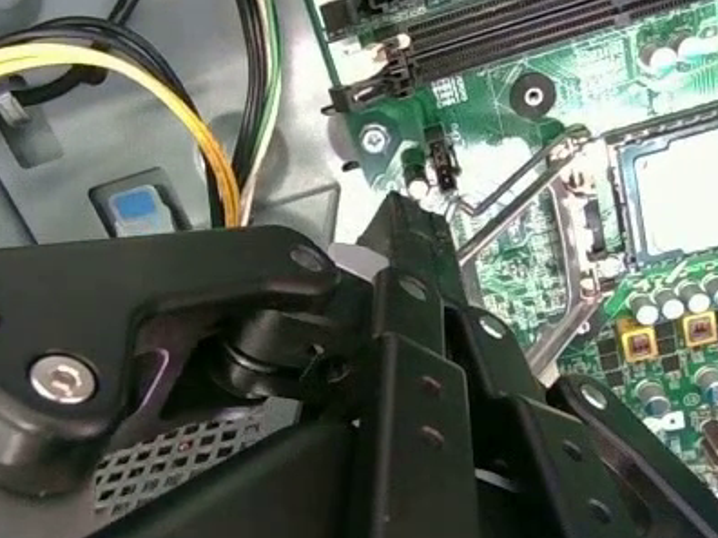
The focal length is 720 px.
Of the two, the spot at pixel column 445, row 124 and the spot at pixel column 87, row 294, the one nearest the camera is the spot at pixel column 87, row 294.
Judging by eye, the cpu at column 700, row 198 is 7.7 in from the camera.
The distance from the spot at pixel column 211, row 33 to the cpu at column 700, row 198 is 5.6 in.
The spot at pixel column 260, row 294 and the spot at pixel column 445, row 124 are 4.3 in apart.
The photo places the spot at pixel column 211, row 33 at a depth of 7.7 in.
